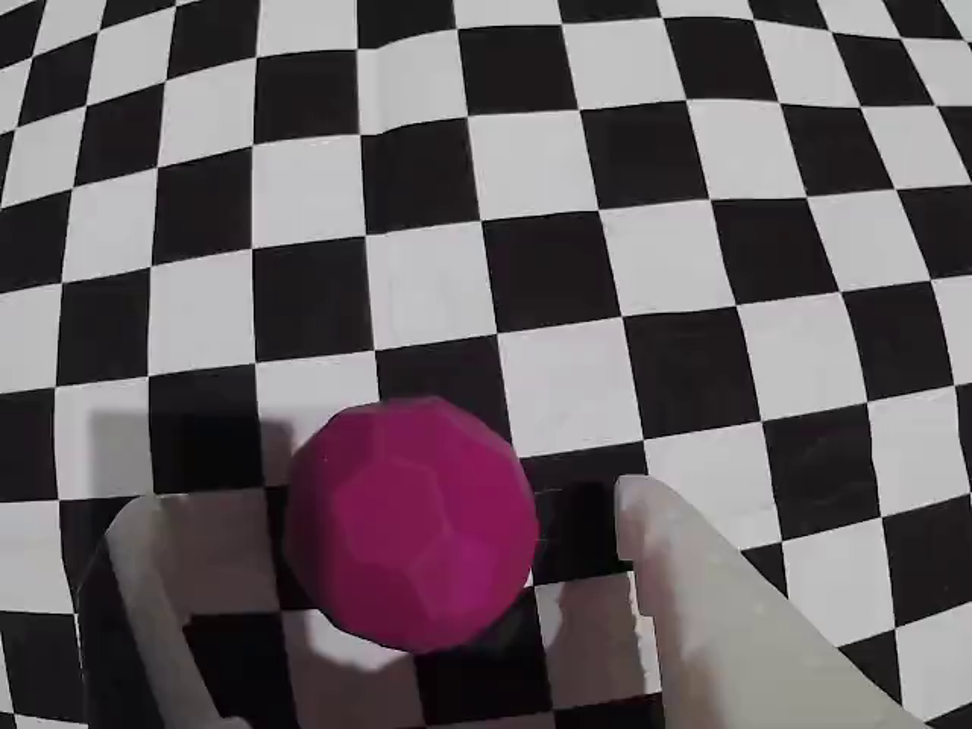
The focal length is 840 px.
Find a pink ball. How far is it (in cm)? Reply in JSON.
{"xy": [410, 542], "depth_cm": 9.1}
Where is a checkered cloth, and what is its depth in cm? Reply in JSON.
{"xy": [659, 234], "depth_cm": 13.8}
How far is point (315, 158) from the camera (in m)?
0.14
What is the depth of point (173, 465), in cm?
12.1
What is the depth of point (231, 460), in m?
0.12
